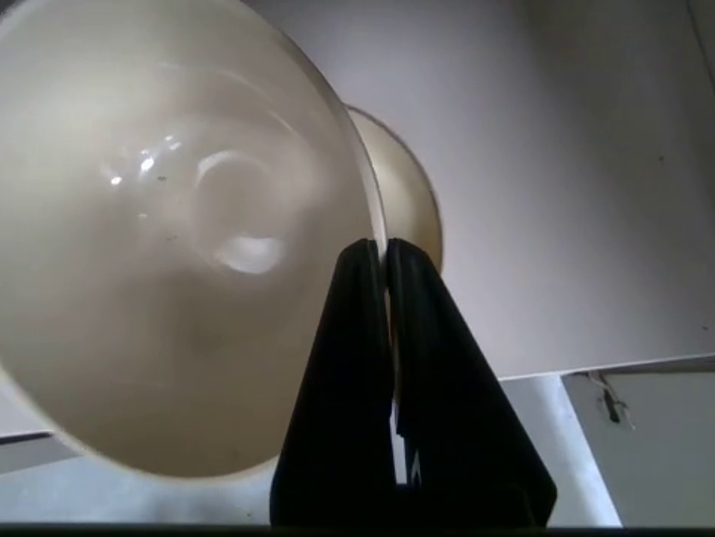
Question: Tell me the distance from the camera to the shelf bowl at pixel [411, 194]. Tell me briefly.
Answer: Looks like 0.233 m.

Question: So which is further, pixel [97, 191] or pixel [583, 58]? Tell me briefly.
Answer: Looks like pixel [583, 58].

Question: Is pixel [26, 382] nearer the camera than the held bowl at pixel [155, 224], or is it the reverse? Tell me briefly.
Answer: It looks like pixel [26, 382] is nearer.

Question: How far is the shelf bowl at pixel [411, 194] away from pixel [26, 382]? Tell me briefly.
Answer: Roughly 0.172 m in a straight line.

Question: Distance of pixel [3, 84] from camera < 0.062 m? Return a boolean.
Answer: false

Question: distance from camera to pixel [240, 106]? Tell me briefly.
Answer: Maybe 0.179 m.

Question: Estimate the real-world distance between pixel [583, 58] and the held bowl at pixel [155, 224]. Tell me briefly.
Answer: Somewhere around 0.217 m.

